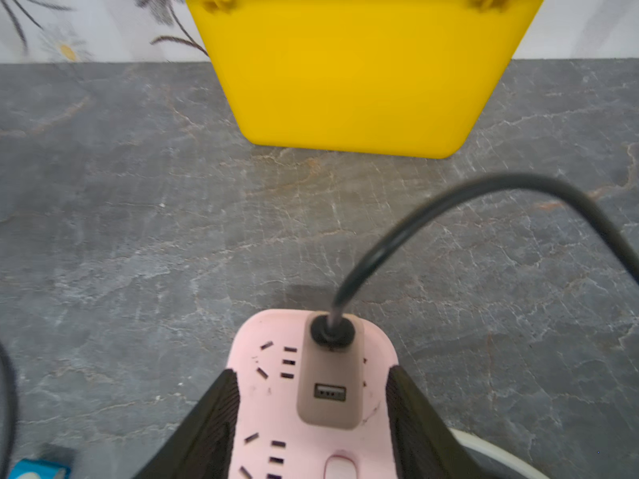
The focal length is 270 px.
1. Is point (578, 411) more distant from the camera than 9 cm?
Yep
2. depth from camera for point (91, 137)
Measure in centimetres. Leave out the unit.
29
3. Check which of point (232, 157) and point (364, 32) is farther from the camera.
point (232, 157)
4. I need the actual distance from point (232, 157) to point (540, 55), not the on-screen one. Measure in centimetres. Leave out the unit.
35
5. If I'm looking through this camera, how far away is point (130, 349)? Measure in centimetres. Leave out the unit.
19
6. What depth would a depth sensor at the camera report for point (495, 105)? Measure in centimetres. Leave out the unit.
27
